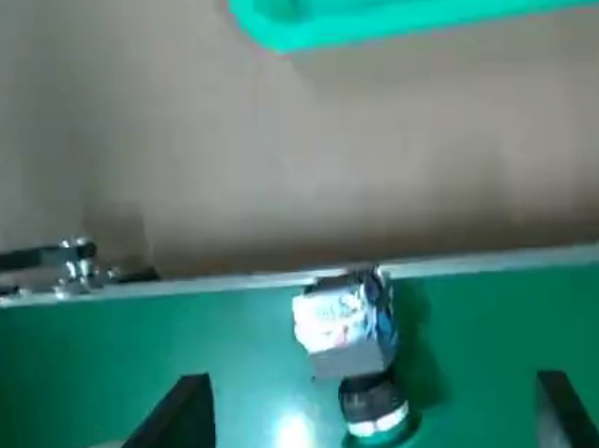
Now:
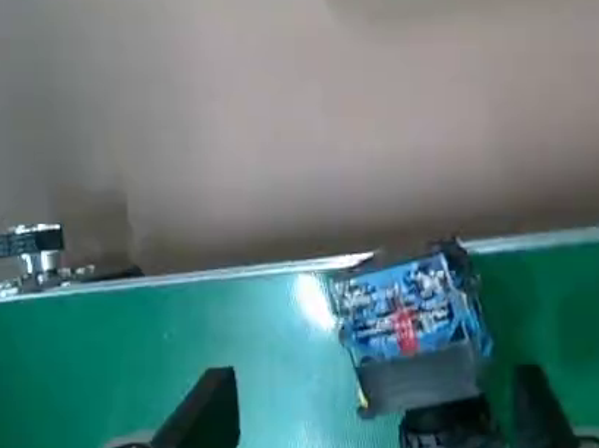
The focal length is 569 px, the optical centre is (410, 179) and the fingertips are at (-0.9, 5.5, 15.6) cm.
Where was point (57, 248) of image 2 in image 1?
[92, 255]
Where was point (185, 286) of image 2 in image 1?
[190, 295]
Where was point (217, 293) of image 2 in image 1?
[214, 300]
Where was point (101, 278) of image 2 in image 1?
[128, 280]
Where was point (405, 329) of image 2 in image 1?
[338, 331]
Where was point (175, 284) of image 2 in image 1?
[182, 293]
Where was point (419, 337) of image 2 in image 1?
[347, 336]
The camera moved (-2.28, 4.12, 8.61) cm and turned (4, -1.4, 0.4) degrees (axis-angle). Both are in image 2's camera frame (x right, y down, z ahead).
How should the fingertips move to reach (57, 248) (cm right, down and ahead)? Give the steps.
Match in image 1: (92, 255)
Lens distortion: small
Without the rotation = (92, 255) rotated by (-4, 1.4, -0.4) degrees = (107, 297)
Parallax in x = 107 - 57 = 50 px
Pixels from centre = 107 - 410 = -303 px
Depth = (focal length · move right - pixels from centre · move ahead) / parallax = (569 · (-2.28) - (-303) · 8.61) / 50 = (-1297.32 - (-2608.83)) / 50 = 1311.51 / 50 = 26.2 cm
Right of the camera = (x - centre x) · depth / focal length = (57 - 410) · 26.2 / 569 = -16.3 cm
Down from the camera = (y - centre y) · depth / focal length = (248 - 179) · 26.2 / 569 = 3.2 cm
Offset = (right, down, depth) - fingertips = (-16.3, 3.2, 26.2) - (-0.9, 5.5, 15.6) = (-15.4, -2.3, 10.6) cm
Between the fingers? no
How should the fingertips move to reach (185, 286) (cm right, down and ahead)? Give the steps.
Match in image 1: (190, 295)
Lens distortion: small
Without the rotation = (190, 295) rotated by (-4, 1.4, -0.4) degrees = (203, 337)
Parallax in y = 337 - 286 = 51 px
Pixels from centre = 337 - 179 = 158 px
Depth = (focal length · move down - pixels from centre · move ahead) / parallax = (569 · 4.12 - 158 · 8.61) / 51 = (2344.28 - 1360.38) / 51 = 983.9 / 51 = 19.3 cm
Right of the camera = (x - centre x) · depth / focal length = (185 - 410) · 19.3 / 569 = -7.6 cm
Down from the camera = (y - centre y) · depth / focal length = (286 - 179) · 19.3 / 569 = 3.6 cm
Offset = (right, down, depth) - fingertips = (-7.6, 3.6, 19.3) - (-0.9, 5.5, 15.6) = (-6.7, -1.9, 3.7) cm
Between the fingers? no
